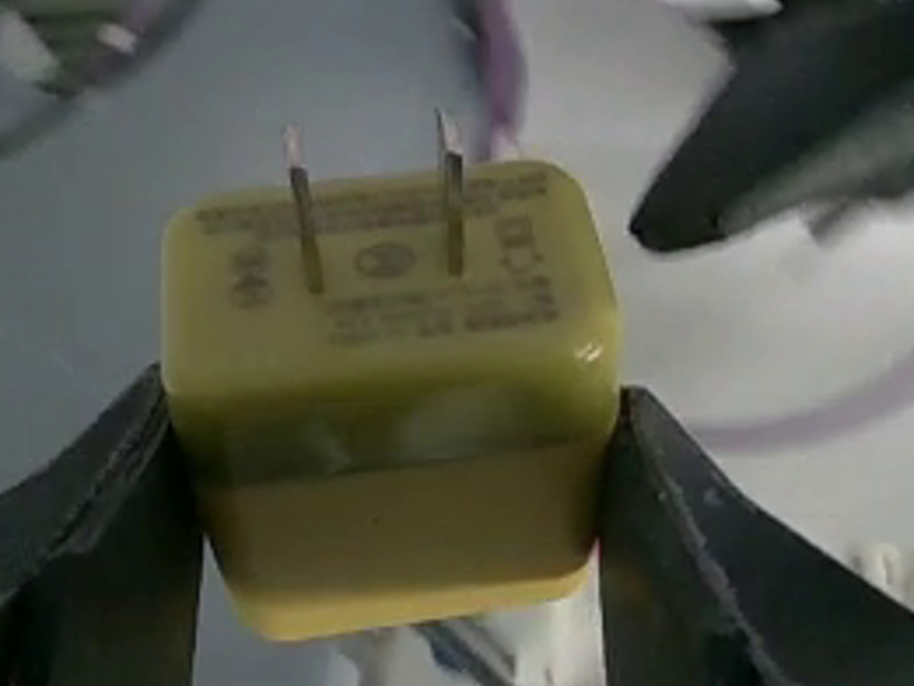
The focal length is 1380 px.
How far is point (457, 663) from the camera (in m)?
0.982
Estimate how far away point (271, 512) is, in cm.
12.5
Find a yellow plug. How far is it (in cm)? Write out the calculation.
Location: (386, 341)
Endpoints: (171, 405), (618, 339)
Apparent size = √((618 - 171)² + (405 - 339)²) = 452 px
True size ≈ 3.8 cm
Distance from the camera = focal length · true size / apparent size = 1380 · 3.8 / 452 = 11.6 cm
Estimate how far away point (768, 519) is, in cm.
10.2
